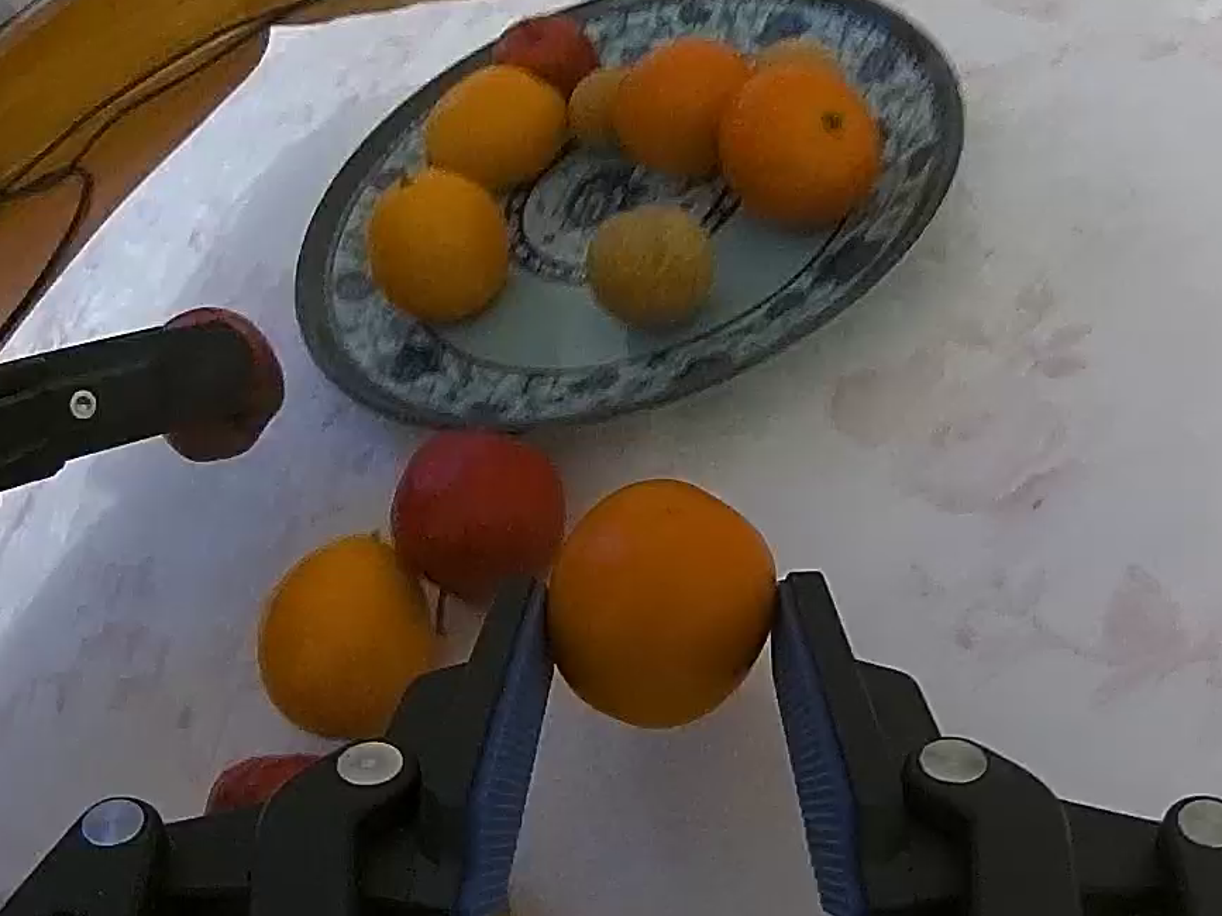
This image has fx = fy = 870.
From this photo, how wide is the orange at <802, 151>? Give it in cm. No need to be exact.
I'd put it at 3 centimeters.

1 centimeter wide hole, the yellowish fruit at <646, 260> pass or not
Nope

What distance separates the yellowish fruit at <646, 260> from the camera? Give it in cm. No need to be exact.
17 centimeters or so.

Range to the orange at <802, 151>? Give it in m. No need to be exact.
Its depth is about 0.17 meters.

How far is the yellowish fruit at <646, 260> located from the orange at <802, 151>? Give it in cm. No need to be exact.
Around 4 centimeters, point to point.

